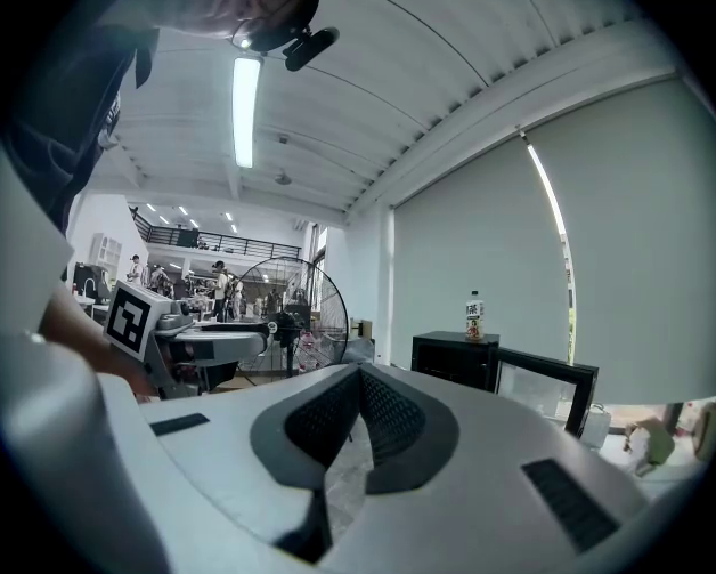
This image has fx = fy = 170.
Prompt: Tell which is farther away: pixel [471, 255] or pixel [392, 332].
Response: Pixel [392, 332]

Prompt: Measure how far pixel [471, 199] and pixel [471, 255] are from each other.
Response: Approx. 0.57 metres

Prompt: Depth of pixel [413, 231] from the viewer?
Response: Approx. 2.12 metres

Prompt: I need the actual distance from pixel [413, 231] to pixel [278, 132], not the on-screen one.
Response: Approx. 2.13 metres

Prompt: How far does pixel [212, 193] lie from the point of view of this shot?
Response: Approx. 2.34 metres

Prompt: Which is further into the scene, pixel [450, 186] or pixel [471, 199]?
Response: Pixel [450, 186]

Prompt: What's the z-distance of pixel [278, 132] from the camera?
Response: Approx. 1.57 metres

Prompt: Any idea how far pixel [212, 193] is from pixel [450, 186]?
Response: Approx. 3.80 metres

